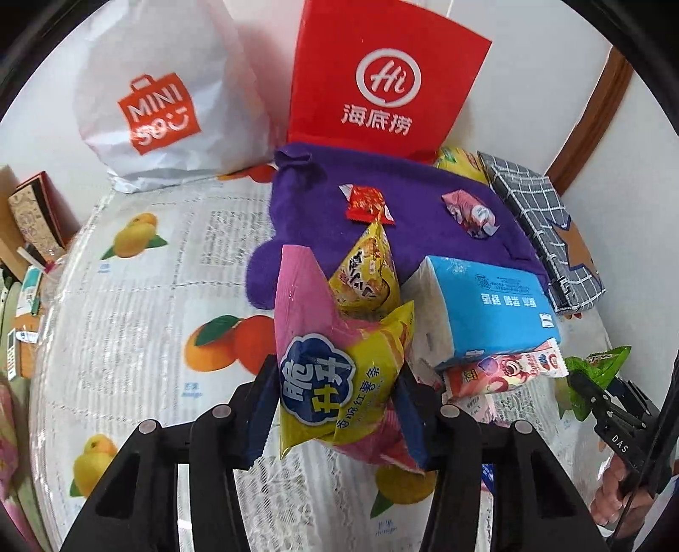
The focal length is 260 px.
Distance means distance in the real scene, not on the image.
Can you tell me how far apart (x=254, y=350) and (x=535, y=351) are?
0.237 meters

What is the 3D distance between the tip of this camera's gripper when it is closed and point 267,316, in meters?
0.096

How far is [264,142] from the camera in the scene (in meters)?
0.300

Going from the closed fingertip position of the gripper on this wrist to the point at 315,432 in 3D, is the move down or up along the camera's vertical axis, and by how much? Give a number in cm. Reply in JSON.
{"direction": "down", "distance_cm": 2.0}

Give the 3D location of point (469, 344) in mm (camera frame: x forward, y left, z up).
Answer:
(164, -95, -34)

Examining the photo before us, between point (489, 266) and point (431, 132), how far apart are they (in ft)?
0.747

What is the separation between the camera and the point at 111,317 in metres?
0.172

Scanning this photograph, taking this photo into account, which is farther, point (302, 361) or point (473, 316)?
point (473, 316)

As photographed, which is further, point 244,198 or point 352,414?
point 244,198

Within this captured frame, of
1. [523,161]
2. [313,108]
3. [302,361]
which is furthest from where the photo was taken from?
[523,161]

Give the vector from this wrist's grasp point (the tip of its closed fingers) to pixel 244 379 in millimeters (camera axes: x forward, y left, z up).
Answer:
(46, 66, -27)

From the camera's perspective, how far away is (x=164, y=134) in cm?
20.6

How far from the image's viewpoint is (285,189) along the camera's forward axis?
0.248 metres

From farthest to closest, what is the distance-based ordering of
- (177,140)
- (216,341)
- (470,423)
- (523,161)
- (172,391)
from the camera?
(523,161), (177,140), (216,341), (172,391), (470,423)

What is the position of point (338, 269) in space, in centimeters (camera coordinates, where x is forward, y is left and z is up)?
(19.5, -0.3, 1.9)

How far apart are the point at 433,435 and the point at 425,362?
0.455ft

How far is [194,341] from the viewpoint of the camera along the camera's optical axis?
18.3 cm

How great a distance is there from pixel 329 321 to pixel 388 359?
27 mm

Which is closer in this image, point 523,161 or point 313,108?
point 313,108

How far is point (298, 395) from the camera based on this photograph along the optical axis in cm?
9.4

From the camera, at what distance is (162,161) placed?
0.771ft

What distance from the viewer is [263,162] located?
324mm

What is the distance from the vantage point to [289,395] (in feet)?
0.312

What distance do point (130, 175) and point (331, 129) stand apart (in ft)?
0.912

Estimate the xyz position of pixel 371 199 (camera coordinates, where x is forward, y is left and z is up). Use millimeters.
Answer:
(278, -41, 108)

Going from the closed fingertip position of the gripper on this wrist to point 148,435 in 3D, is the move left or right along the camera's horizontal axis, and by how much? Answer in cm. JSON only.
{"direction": "left", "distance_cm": 5.7}
